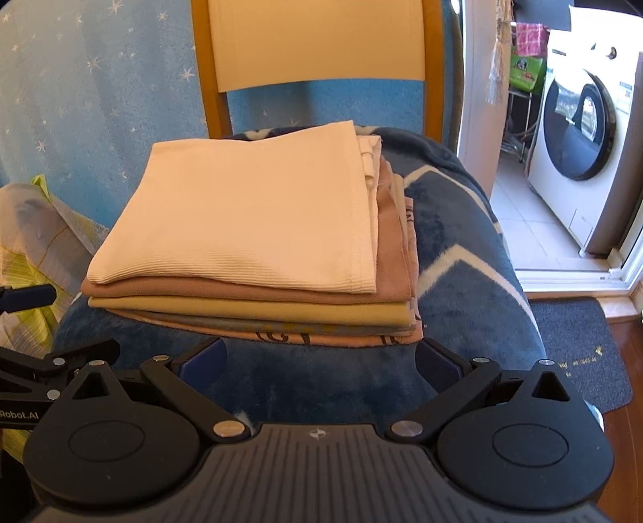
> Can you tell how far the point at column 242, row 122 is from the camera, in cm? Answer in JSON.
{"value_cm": 47.5}
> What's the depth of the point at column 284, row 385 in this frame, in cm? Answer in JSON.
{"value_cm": 16.2}
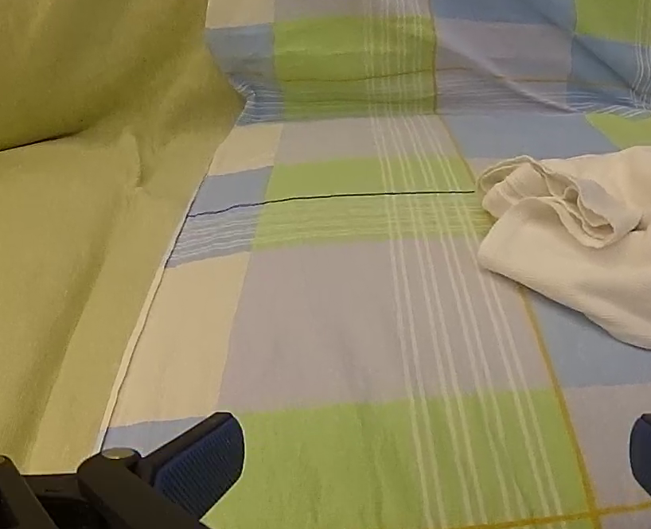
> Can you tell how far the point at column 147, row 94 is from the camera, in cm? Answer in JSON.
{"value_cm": 66.4}
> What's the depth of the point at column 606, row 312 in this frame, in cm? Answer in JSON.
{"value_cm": 29.7}
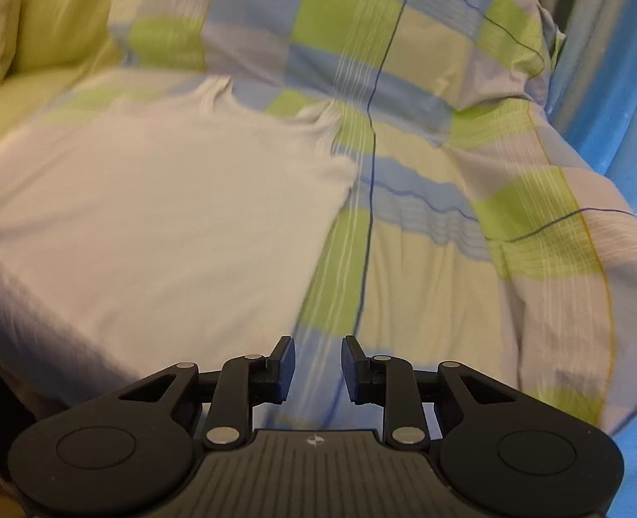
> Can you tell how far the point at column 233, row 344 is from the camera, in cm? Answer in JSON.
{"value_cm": 19.3}
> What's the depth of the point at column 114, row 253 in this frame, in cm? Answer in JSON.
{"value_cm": 20.4}
